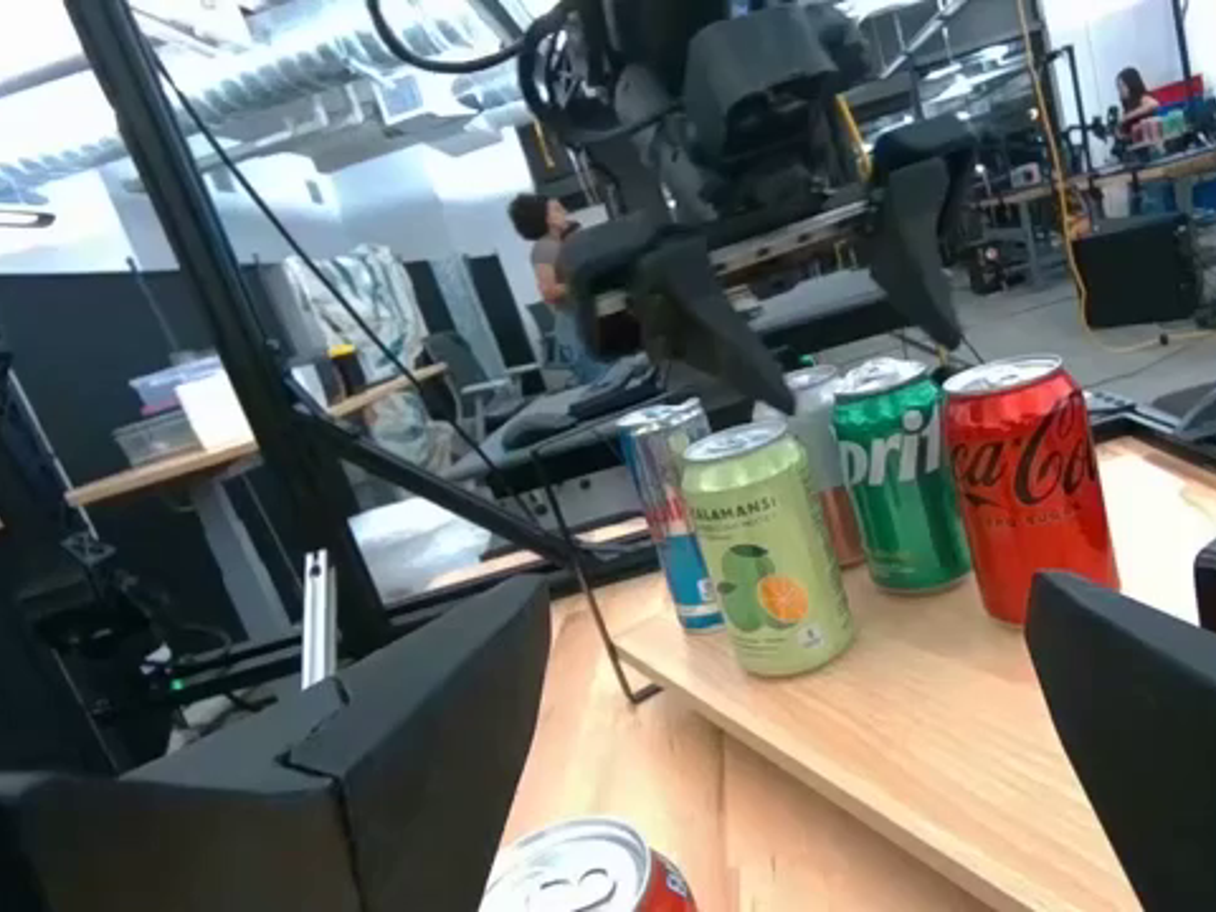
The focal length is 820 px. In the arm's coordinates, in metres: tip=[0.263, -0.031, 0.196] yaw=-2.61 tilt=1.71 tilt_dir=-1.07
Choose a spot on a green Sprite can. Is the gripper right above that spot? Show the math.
Green Sprite can: at (903, 482)
Where the gripper would land: below the picture
Offset right in the picture ≈ 0.067 m
Offset up in the picture ≈ 0.326 m
Picture right, in the arm's axes = (cos(yaw), sin(yaw)) = (cos(-2.61), sin(-2.61)) = (-0.862, -0.507)
Picture up, in the arm's axes = (-sin(yaw), cos(yaw)) = (0.507, -0.862)
Move = offset right · picture right + offset up · picture up = 0.067 · (-0.862, -0.507) + 0.326 · (0.507, -0.862) = (0.108, -0.315) m
Target = tip + move = (0.263, -0.031) + (0.108, -0.315) = (0.371, -0.346) m
Length of the move = √(0.108² + (-0.315)²) = 0.333 m
Lined up (within 0.02 m)? 0.333 ≥ 0.02, so no
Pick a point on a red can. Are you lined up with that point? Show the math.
Red can: at (1029, 482)
Where the gripper would land: below the picture
Offset right in the picture ≈ 0.110 m
Offset up in the picture ≈ 0.253 m
Picture right, in the arm's axes = (cos(yaw), sin(yaw)) = (cos(-2.61), sin(-2.61)) = (-0.862, -0.507)
Picture up, in the arm's axes = (-sin(yaw), cos(yaw)) = (0.507, -0.862)
Move = offset right · picture right + offset up · picture up = 0.110 · (-0.862, -0.507) + 0.253 · (0.507, -0.862) = (0.033, -0.274) m
Target = tip + move = (0.263, -0.031) + (0.033, -0.274) = (0.296, -0.305) m
Length of the move = √(0.033² + (-0.274)²) = 0.276 m
Lined up (within 0.02 m)? 0.276 ≥ 0.02, so no
